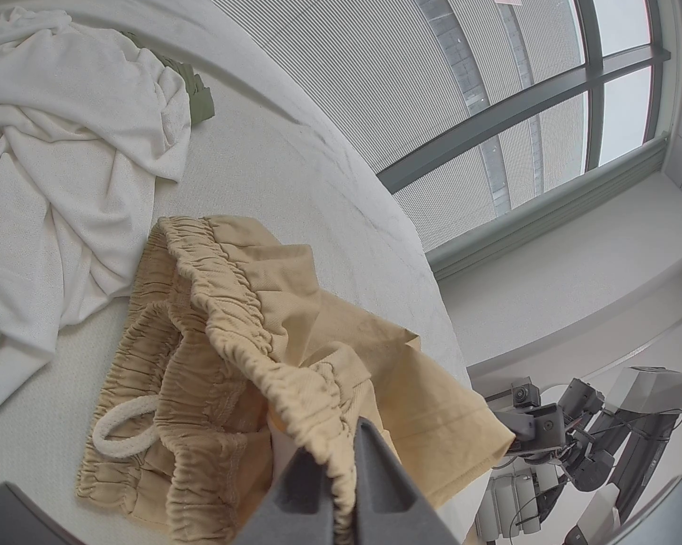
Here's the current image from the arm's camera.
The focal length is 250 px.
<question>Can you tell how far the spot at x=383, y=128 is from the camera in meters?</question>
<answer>1.205 meters</answer>
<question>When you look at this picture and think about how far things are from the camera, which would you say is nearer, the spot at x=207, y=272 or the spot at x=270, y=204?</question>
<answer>The spot at x=207, y=272</answer>
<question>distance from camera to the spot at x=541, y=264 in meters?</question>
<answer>1.655 meters</answer>
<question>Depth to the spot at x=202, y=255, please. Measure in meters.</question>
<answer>0.102 meters</answer>
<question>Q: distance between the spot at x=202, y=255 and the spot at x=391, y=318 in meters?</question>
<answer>0.388 meters</answer>
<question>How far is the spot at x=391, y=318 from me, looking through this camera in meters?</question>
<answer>0.444 meters</answer>
